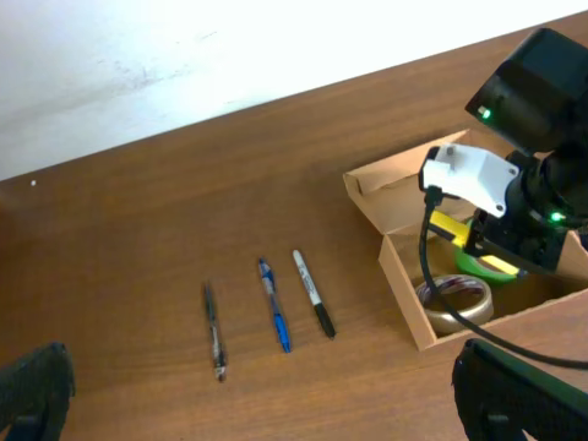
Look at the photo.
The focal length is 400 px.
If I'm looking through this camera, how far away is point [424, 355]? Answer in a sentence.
The depth of point [424, 355] is 20.5in.

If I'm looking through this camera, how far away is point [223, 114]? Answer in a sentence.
The depth of point [223, 114] is 28.5in.

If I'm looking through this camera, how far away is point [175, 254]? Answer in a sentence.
The depth of point [175, 254] is 24.7in.

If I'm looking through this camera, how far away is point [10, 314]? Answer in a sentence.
The depth of point [10, 314] is 24.6in.

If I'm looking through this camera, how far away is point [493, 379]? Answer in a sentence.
The depth of point [493, 379] is 3.3in.

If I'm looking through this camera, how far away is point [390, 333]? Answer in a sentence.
The depth of point [390, 333] is 21.2in.

